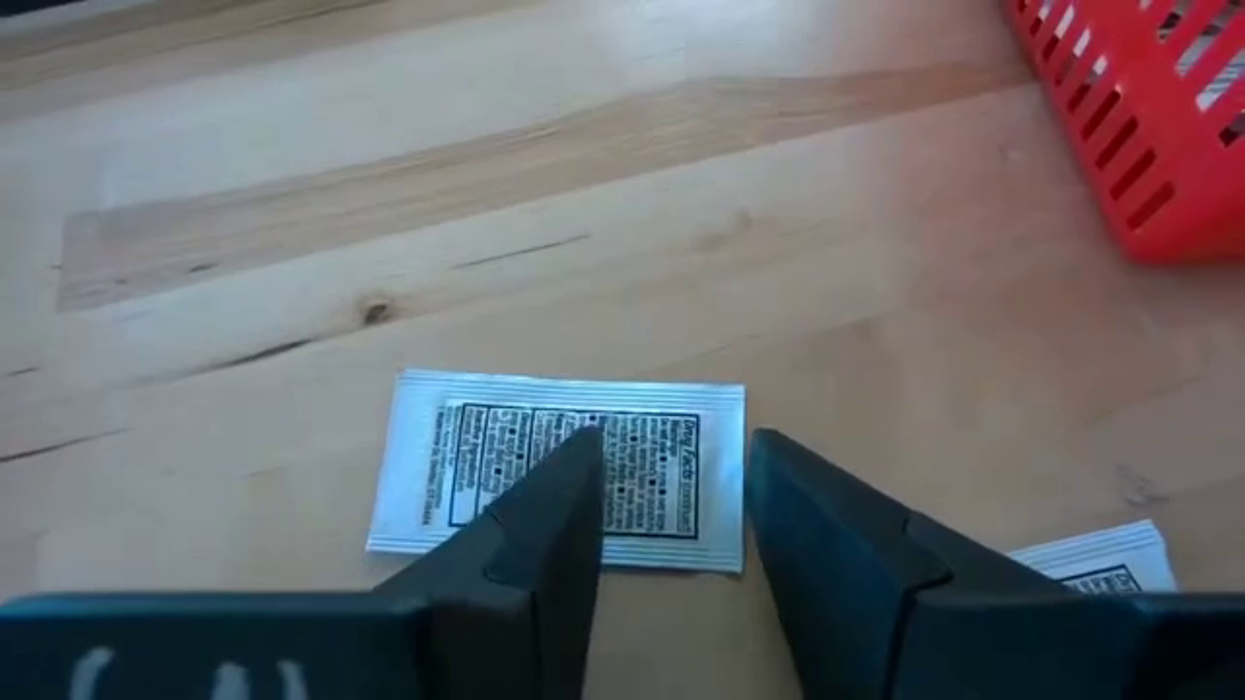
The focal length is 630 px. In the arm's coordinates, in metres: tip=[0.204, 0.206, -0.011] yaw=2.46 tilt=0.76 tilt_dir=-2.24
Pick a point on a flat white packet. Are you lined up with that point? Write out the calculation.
Flat white packet: at (650, 475)
Going straight down, the gripper lands at: (685, 466)
Offset right in the picture ≈ -0.006 m
Offset up in the picture ≈ -0.002 m
Picture right, in the arm's axes = (cos(yaw), sin(yaw)) = (cos(2.46), sin(2.46)) = (-0.777, 0.630)
Picture up, in the arm's axes = (-sin(yaw), cos(yaw)) = (-0.630, -0.777)
Move = offset right * picture right + offset up * picture up = -0.006 * (-0.777, 0.630) + (-0.002) * (-0.630, -0.777) = (0.006, -0.002) m
Target = tip + move = (0.204, 0.206) + (0.006, -0.002) = (0.210, 0.204) m
Distance to move = sqrt(0.006^2 + (-0.002)^2) = 0.006 m
Lined up (within 0.02 m)? 0.006 < 0.02, so yes
